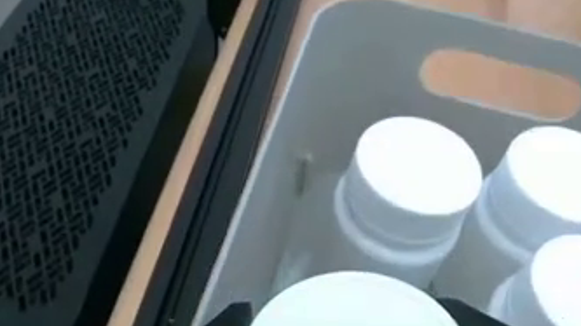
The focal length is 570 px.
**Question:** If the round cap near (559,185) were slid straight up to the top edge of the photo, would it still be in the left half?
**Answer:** no

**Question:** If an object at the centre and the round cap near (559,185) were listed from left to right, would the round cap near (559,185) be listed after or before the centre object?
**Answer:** after

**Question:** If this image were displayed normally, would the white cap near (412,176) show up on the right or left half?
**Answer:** right

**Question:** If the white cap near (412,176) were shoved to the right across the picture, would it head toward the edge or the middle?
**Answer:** the edge

